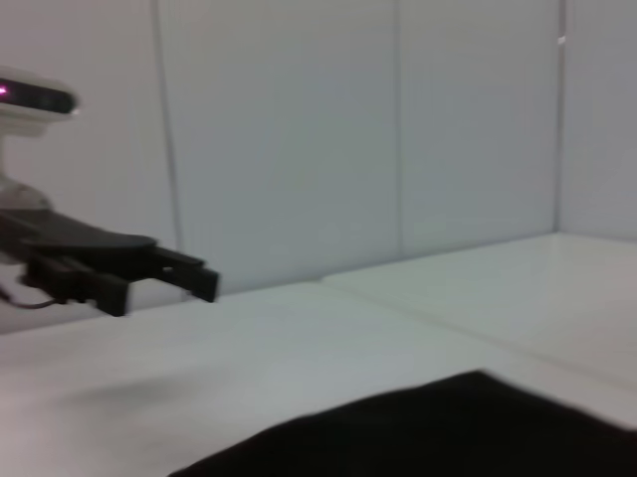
How much is the distance from pixel <124, 299> to pixel <522, 56> (m)? Format: JSON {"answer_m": 0.94}
What's the length of the vector from pixel <491, 328> to pixel <102, 372> (m)? Format: JSON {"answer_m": 0.40}
Which of pixel <491, 328> and pixel <568, 162> is at the front, depth-wise? Format: JSON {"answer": "pixel <491, 328>"}
